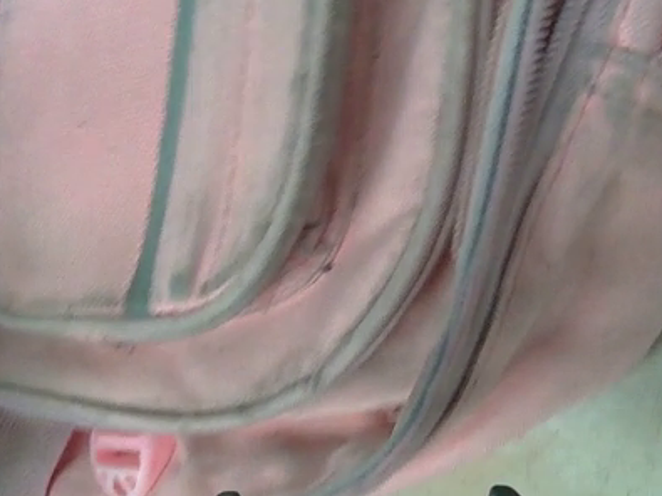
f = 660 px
Depth difference? point (173,247) vs. point (468,126).
A: 0.036 meters
B: 0.068 meters
C: 0.128 meters
A
Compare the depth of point (98,324) and point (527,426). Which is farther?
A: point (98,324)
B: point (527,426)
A
Which lies at the greater depth: point (124,9) or point (589,426)?
A: point (589,426)
B: point (124,9)
B
